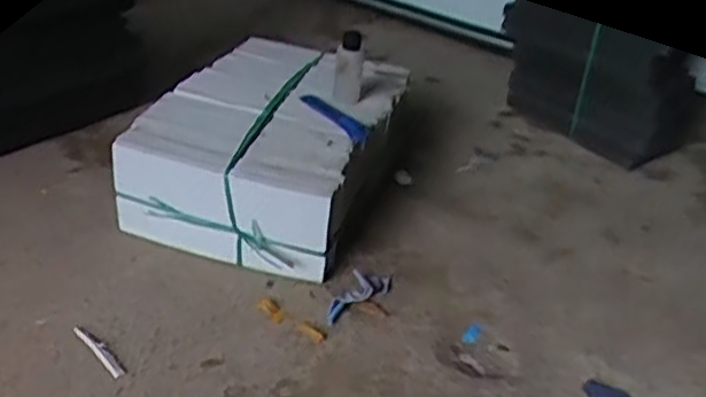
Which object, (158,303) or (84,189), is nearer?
(158,303)

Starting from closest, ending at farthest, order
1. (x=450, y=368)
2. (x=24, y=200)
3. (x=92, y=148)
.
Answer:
(x=450, y=368), (x=24, y=200), (x=92, y=148)

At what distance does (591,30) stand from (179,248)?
76.6 cm

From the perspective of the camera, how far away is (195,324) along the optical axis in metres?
0.815

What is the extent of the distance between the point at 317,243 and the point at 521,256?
0.294 m

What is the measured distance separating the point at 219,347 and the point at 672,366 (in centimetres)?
51.6

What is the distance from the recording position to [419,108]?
142.6 cm

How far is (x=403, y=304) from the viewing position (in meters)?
0.882

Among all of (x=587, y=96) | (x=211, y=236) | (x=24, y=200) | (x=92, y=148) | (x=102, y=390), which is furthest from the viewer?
(x=587, y=96)

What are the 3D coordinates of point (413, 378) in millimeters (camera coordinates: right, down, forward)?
(65, 193, 795)

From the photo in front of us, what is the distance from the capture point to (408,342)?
0.833 metres

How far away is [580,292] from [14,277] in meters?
0.685

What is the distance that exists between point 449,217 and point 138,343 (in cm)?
48.4

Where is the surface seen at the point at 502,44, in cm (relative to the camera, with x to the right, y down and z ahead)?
(28.3, -29.2, 140.4)

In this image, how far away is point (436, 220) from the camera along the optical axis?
1.063 meters

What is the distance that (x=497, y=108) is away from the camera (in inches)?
62.09

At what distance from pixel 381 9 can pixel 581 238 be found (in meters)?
1.013

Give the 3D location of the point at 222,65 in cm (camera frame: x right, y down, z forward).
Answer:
(-19.2, -19.5, 108.7)

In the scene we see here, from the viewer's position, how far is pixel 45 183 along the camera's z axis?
102.9cm

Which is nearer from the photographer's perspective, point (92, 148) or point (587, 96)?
point (92, 148)

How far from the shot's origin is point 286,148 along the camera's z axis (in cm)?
90.0

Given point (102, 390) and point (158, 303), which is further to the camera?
point (158, 303)

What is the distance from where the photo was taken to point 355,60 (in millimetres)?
1026
